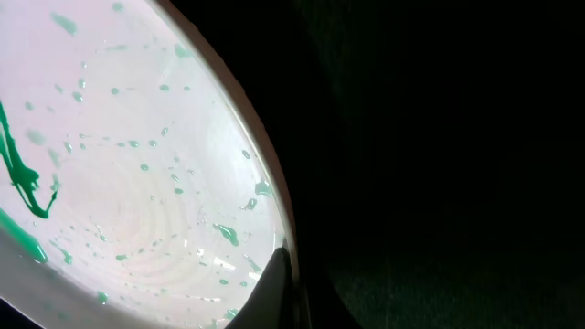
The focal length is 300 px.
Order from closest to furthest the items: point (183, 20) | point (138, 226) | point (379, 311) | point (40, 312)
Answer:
point (183, 20)
point (379, 311)
point (138, 226)
point (40, 312)

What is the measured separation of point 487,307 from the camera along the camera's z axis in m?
0.090

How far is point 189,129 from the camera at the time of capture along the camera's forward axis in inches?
3.78

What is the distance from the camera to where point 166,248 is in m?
0.127

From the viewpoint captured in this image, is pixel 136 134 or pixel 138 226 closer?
pixel 136 134

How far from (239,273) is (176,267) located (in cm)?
3.2

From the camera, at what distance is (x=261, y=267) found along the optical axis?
0.366ft

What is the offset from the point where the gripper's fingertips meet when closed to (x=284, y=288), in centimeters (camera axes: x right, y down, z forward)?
(-0.1, -0.6, -2.7)

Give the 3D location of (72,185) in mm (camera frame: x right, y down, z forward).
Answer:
(-96, 10, 129)

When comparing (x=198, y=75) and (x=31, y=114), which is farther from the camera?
(x=31, y=114)

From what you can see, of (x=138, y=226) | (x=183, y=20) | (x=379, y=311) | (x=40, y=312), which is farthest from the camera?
(x=40, y=312)

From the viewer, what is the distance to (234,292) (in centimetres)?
12.4

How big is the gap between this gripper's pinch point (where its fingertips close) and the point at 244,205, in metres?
0.026

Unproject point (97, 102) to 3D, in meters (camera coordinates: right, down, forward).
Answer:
(-0.068, -0.021, 0.104)

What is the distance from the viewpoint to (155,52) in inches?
3.46

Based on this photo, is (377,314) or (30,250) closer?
(377,314)

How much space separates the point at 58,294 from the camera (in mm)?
164

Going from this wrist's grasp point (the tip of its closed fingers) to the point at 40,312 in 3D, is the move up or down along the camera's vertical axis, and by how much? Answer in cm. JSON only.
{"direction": "down", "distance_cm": 4.7}

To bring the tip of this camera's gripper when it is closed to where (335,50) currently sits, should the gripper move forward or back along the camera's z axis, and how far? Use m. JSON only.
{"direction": "back", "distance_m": 0.024}

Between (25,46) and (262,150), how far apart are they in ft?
0.312

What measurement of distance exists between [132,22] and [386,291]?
117 millimetres

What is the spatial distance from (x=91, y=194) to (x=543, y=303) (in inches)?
6.54

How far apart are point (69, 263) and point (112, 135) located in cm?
9.8

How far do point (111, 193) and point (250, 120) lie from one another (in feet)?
0.255

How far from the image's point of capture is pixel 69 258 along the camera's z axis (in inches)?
6.17

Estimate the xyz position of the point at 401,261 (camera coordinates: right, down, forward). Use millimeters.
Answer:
(35, 31, 93)

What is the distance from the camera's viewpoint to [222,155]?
0.096 metres
